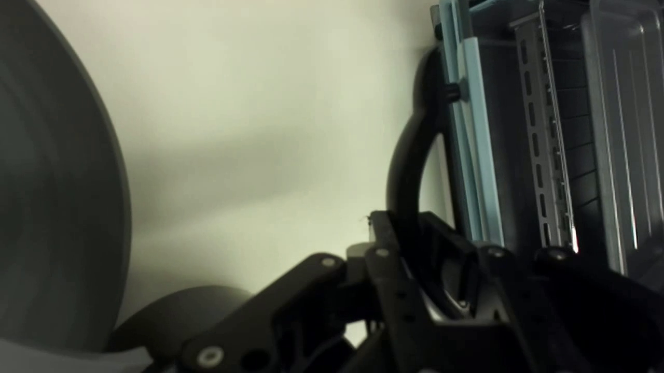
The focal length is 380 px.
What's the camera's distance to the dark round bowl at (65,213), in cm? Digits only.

15.9

